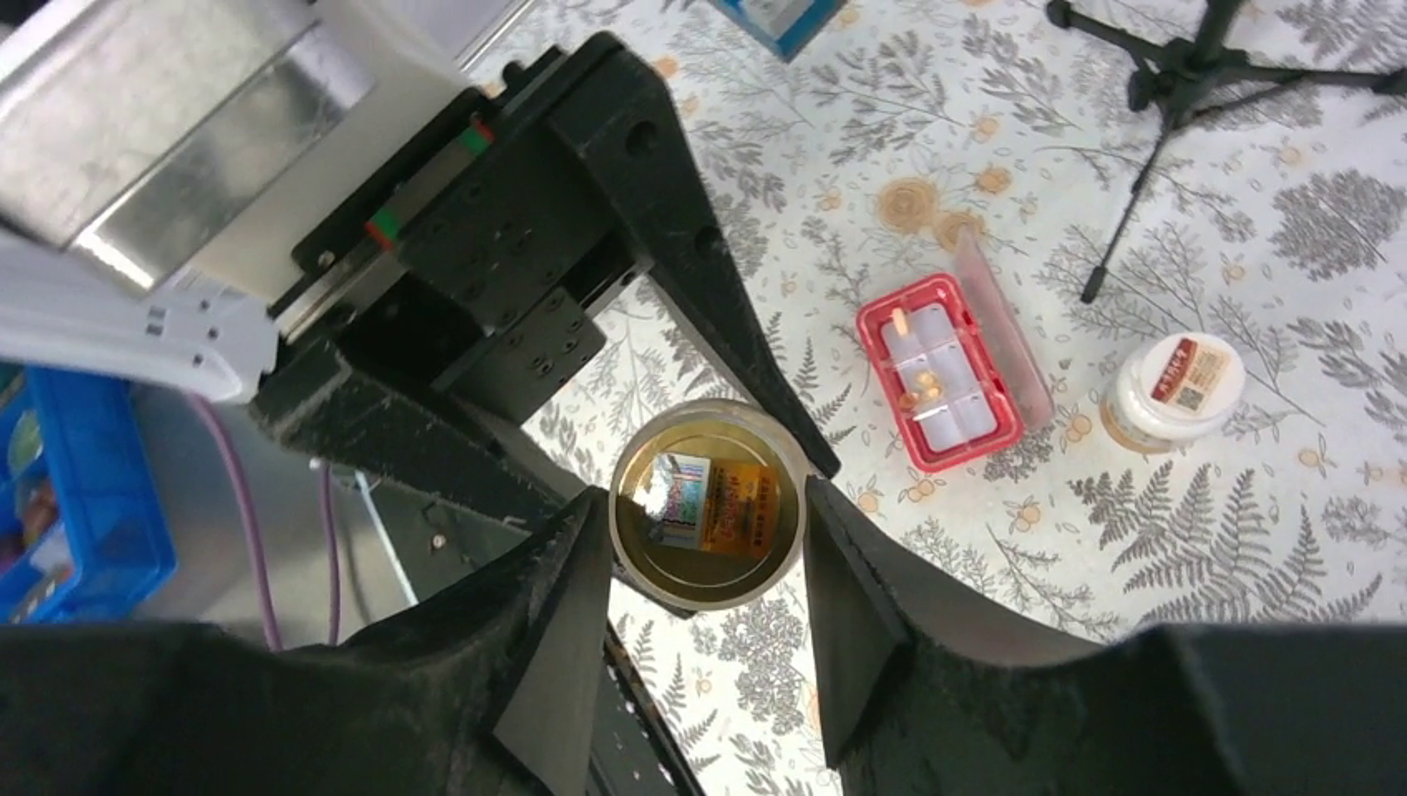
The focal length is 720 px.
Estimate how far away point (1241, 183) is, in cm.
40.6
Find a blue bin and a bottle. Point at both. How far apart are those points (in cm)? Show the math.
Blue bin: pixel (90, 460), depth ≈ 67.8 cm
Bottle: pixel (1180, 382), depth ≈ 31.0 cm
Gap across the image ≈ 79.9 cm
Depth gap = 67.8 - 31.0 = 36.8 cm
Straight-line distance = √(gap across the image² + depth gap²) = √(79.9² + 36.8²) = 88.0 cm
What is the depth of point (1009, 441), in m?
0.416
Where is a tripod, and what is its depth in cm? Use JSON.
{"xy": [1185, 67], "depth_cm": 36.1}
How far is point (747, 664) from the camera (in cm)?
46.5
